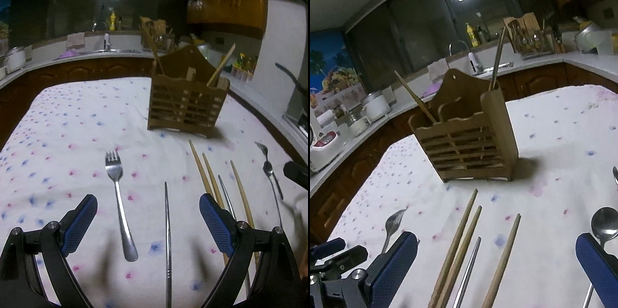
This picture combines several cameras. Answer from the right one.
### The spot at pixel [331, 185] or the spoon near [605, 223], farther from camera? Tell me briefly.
The spot at pixel [331, 185] lies farther out.

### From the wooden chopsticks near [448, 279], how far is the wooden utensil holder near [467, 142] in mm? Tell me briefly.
About 192 millimetres.

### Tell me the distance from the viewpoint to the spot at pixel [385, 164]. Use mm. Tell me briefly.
About 615 millimetres.

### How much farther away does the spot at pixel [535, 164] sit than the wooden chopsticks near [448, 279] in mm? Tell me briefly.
The spot at pixel [535, 164] is farther by 114 millimetres.

